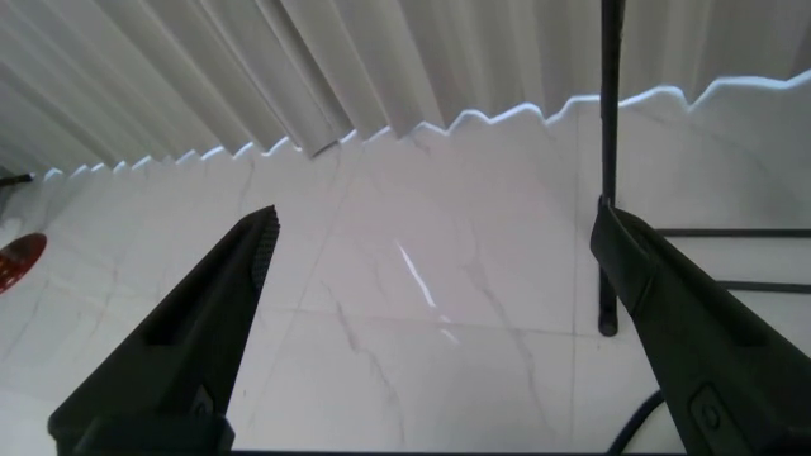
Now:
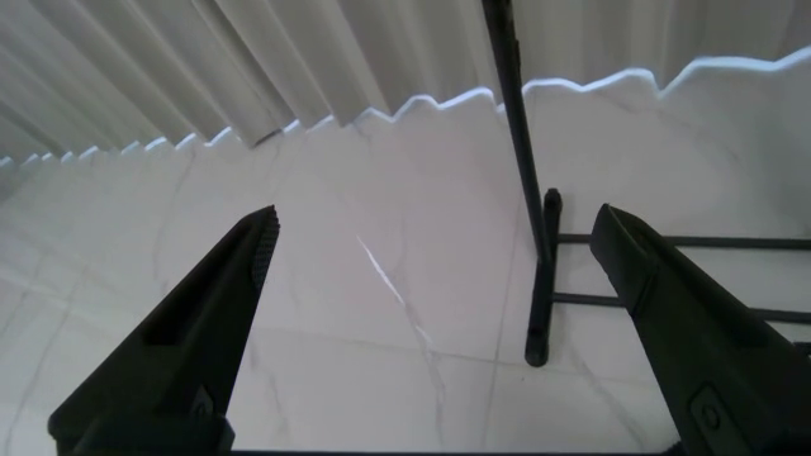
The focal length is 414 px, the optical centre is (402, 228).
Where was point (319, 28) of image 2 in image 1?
[388, 52]
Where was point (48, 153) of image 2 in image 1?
[100, 164]
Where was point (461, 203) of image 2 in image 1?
[523, 204]
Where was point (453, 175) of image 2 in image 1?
[511, 180]
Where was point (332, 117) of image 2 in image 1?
[389, 128]
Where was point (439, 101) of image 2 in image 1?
[489, 116]
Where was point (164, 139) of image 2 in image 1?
[221, 149]
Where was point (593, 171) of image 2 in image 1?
[637, 175]
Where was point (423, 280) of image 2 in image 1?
[499, 270]
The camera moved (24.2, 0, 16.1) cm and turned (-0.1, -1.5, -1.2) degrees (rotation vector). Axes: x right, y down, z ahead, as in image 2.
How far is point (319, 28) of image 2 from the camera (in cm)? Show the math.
Match in image 1: (388, 52)
Lens distortion: small
Corrected for the turn = (388, 52) rotated by (0.1, 1.5, 1.2) degrees = (403, 51)
Disparity in x = 403 − 319 = 84 px
Pixels from centre = 403 − 402 = 1 px
Depth = (focal length × move right − pixels from centre × move ahead) / disparity = (414 × 24.2 − 1 × 16.1) / 84 = (10018.8 − 16.1) / 84 = 10002.7 / 84 = 119.1 cm
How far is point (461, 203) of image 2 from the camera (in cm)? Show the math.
Match in image 1: (523, 204)
Lens distortion: small
Corrected for the turn = (523, 204) rotated by (0.1, 1.5, 1.2) degrees = (535, 206)
Disparity in x = 535 − 461 = 74 px
Pixels from centre = 535 − 402 = 133 px
Depth = (focal length × move right − pixels from centre × move ahead) / disparity = (414 × 24.2 − 133 × 16.1) / 74 = (10018.8 − 2141.3) / 74 = 7877.5 / 74 = 106.5 cm
